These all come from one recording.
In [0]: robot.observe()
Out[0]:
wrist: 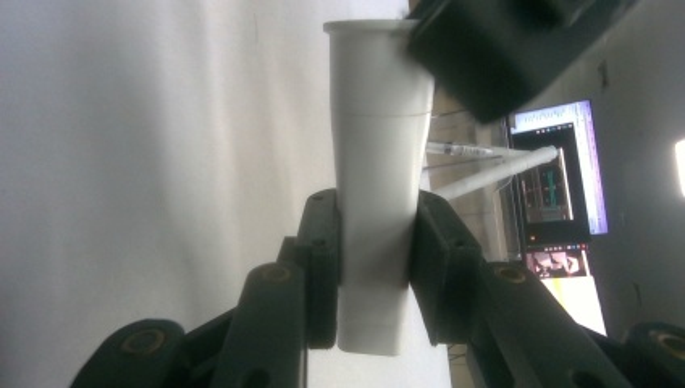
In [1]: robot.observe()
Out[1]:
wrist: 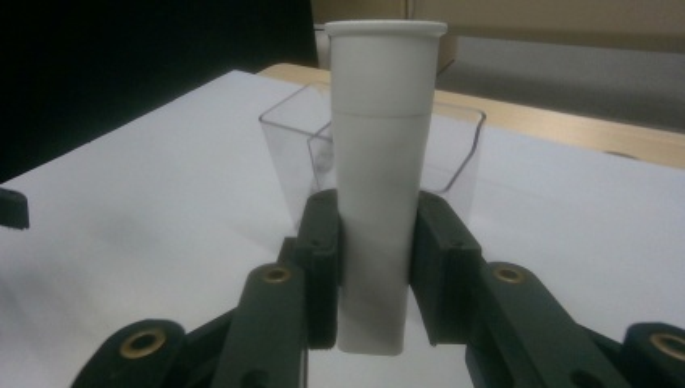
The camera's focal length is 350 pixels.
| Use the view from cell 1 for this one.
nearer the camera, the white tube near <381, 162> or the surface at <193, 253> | the white tube near <381, 162> |
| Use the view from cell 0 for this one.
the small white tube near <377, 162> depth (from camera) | 3.1 inches |
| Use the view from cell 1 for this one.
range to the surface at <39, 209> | 14.0 inches |
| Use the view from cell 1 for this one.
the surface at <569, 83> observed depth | 70.6 inches |
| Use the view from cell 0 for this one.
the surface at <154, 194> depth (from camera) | 4.0 inches |
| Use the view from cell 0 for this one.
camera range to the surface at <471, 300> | 2.9 inches |
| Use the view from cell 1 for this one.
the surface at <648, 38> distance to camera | 49.6 inches |
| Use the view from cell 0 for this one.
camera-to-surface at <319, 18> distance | 8.7 inches |
